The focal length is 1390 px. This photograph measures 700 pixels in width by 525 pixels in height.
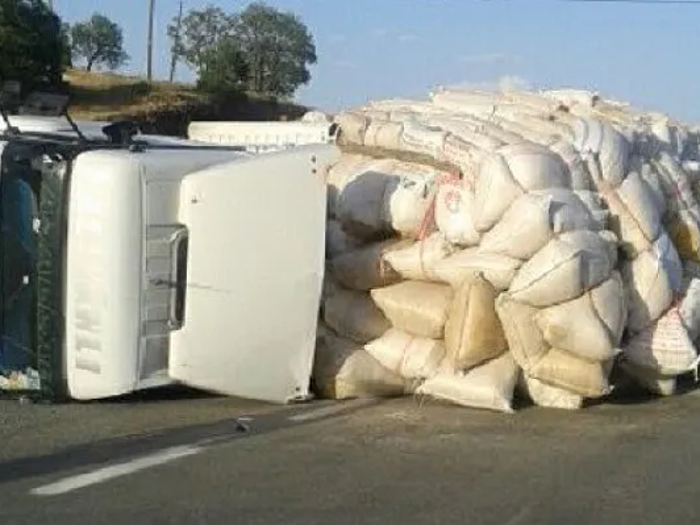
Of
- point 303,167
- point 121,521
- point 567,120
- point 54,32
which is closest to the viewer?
point 121,521

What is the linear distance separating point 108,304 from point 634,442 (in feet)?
10.9

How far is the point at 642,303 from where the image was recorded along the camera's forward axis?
31.3 feet

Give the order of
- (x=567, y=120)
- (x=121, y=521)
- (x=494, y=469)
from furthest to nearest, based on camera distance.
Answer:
1. (x=567, y=120)
2. (x=494, y=469)
3. (x=121, y=521)

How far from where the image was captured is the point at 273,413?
358 inches

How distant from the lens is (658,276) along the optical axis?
9.56 metres

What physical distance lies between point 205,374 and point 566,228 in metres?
2.58

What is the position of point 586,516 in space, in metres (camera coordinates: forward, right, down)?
(6.56, 1.11, 1.19)

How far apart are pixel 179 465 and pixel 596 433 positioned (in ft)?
9.13

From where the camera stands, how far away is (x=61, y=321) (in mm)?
8660

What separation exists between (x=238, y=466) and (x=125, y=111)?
4429cm

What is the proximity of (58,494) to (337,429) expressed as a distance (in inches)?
91.4

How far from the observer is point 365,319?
9817 millimetres

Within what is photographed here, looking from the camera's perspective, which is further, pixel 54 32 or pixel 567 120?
pixel 54 32

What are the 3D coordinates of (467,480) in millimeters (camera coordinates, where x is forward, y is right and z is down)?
(7202, 608, 1129)

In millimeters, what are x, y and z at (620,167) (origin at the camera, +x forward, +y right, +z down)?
(10105, 1955, -685)

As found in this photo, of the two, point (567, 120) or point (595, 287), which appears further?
point (567, 120)

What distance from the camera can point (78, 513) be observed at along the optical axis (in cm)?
625

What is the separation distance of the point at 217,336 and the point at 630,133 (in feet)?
12.9

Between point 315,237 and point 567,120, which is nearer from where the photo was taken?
point 315,237

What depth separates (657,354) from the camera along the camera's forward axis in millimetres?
9577

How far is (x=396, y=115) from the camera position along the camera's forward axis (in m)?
11.4

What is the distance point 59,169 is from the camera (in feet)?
28.5
